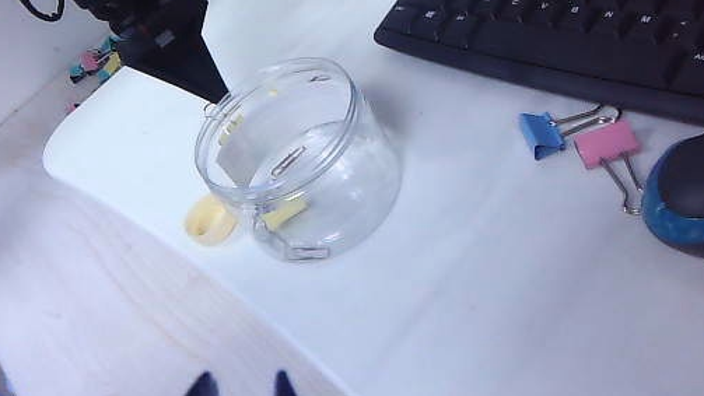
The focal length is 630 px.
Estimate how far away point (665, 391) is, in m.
0.240
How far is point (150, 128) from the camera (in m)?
0.527
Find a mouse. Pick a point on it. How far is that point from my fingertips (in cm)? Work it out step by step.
Where the fingertips would meet: at (248, 379), depth: about 9.6 cm
Mouse: at (696, 189), depth: about 25.2 cm
Forward = object depth - fingertip depth = 25.2 - 9.6 = 15.6 cm
Right of the fingertips: about 16.2 cm
Down from the fingertips: about -1.5 cm
Distance = sqrt(forward^2 + right^2 + down^2) = sqrt(15.6^2 + 16.2^2 + (-1.5)^2) = 22.5 cm
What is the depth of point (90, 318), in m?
0.495
